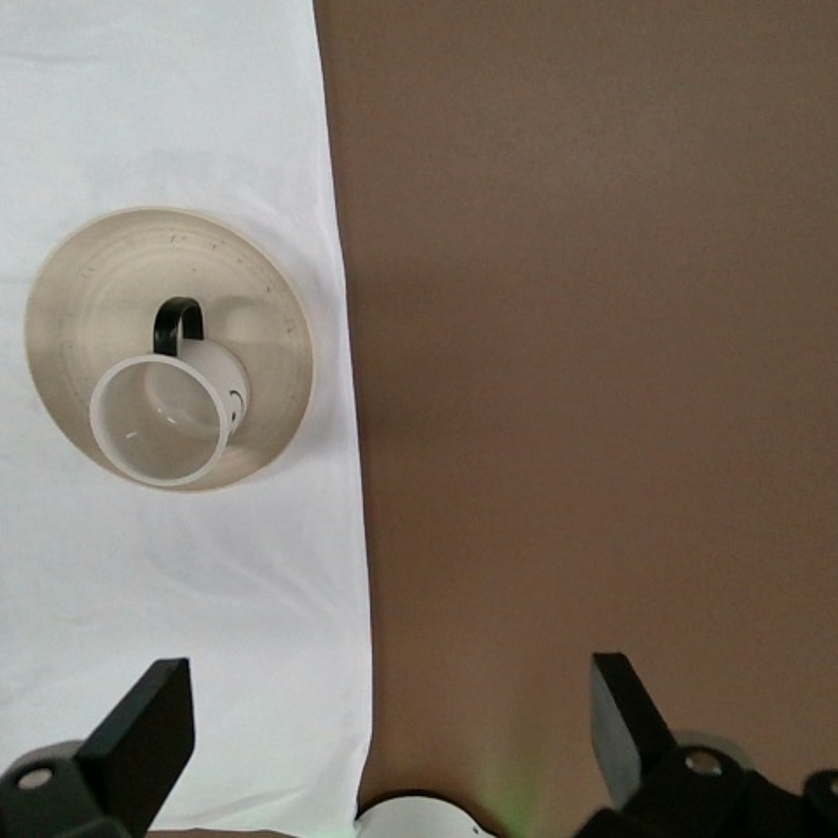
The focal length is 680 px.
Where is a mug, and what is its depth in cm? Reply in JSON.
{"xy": [166, 419], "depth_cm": 56.0}
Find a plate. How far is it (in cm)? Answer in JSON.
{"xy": [93, 287], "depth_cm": 52.5}
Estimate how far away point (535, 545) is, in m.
0.595
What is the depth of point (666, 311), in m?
0.531
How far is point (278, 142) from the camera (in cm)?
49.6
